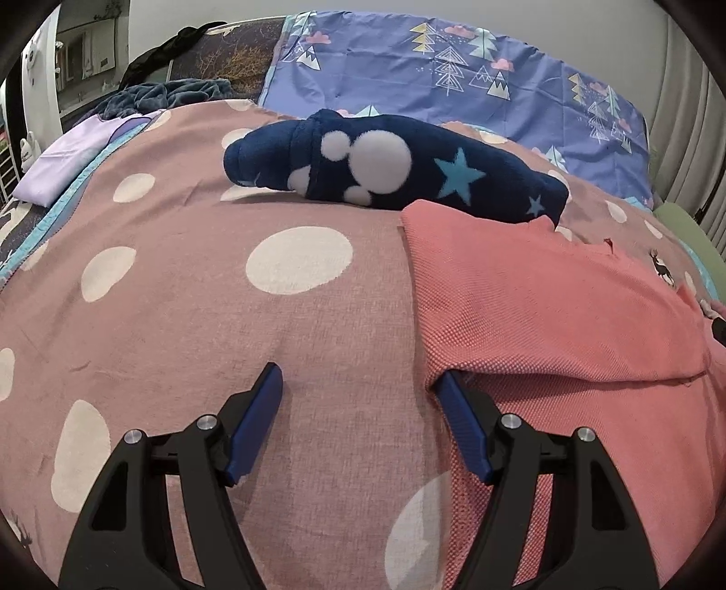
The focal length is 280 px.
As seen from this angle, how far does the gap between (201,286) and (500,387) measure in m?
0.176

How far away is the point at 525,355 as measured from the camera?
11.2 cm

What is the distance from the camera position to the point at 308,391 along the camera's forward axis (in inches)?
4.51

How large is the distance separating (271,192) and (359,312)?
0.211m

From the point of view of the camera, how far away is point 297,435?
10.1 cm

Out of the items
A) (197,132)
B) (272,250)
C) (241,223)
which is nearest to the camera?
(272,250)

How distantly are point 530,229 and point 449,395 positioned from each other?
0.205m

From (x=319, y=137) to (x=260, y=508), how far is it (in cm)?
27.8

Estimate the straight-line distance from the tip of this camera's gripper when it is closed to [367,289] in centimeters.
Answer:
4.6

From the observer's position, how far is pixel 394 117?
0.247 metres

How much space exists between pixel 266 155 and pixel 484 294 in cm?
22.8

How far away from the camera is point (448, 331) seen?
12.1cm

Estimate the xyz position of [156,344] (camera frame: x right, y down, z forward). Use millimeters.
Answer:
(-113, 28, 124)

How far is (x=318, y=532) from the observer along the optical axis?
0.245 feet

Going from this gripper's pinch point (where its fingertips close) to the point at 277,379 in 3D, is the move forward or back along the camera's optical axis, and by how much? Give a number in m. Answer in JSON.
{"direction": "back", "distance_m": 0.022}

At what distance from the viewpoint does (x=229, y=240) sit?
0.189m

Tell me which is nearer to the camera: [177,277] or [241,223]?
[177,277]

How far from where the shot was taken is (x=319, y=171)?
0.248 m

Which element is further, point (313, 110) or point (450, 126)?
point (313, 110)

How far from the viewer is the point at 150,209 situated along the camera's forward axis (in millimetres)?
244

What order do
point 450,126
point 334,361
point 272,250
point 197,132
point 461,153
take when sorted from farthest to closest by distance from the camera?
point 450,126 → point 197,132 → point 461,153 → point 272,250 → point 334,361

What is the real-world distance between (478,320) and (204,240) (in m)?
0.196

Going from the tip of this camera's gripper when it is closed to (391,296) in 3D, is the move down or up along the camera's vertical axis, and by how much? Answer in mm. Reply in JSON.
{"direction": "up", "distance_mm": 34}

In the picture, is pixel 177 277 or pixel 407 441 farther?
pixel 177 277

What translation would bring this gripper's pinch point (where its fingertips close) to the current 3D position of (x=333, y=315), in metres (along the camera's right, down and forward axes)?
(-0.013, -0.024, 0.013)

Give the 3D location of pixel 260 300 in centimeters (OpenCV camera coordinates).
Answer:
(-5.4, 0.3, 14.8)

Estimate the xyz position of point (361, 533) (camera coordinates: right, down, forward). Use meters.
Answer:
(0.001, 0.089, 0.075)
